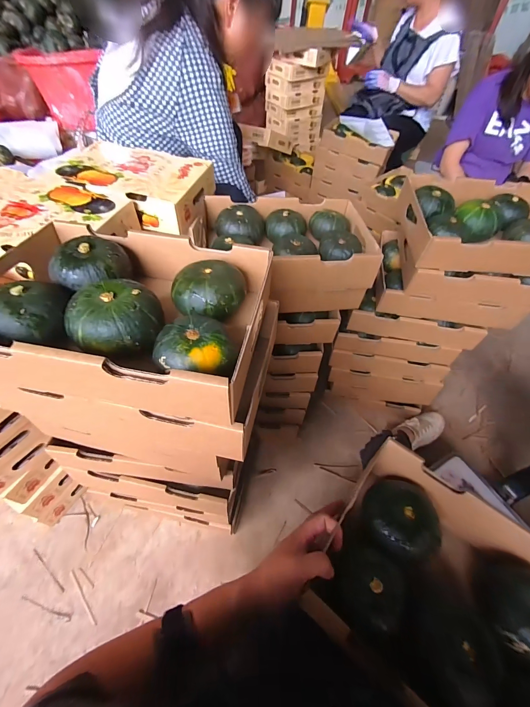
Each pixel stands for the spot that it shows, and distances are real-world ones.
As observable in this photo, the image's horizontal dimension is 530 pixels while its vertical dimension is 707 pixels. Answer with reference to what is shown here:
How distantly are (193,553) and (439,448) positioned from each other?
0.758 meters

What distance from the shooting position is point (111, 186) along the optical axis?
2.115ft

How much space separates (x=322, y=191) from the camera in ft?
4.755

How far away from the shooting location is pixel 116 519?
2.521 ft

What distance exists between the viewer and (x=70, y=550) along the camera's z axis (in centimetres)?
71.7

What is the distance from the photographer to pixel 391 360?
79.5 cm

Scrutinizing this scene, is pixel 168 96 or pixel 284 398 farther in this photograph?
pixel 168 96

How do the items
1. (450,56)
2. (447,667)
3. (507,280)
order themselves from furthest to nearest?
(450,56) → (507,280) → (447,667)

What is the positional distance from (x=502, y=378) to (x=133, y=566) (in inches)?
50.45

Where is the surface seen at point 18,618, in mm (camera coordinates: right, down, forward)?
(-504, 543, 636)

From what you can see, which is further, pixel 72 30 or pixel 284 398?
pixel 72 30

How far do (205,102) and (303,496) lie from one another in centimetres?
110.5

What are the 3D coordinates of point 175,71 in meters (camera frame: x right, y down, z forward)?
(-0.228, -0.721, 0.792)

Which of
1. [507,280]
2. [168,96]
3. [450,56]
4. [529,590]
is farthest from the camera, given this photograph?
[450,56]

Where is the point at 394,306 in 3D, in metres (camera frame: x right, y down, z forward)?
(0.290, -0.104, 0.694)

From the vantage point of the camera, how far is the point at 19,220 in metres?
0.558

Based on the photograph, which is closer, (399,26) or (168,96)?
(168,96)

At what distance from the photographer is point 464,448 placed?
3.063 feet

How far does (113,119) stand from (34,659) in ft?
4.194

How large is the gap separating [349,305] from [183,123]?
2.363 feet

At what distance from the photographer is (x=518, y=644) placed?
1.034 ft

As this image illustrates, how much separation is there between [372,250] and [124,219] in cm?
47.5

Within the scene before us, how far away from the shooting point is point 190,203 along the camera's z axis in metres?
0.682
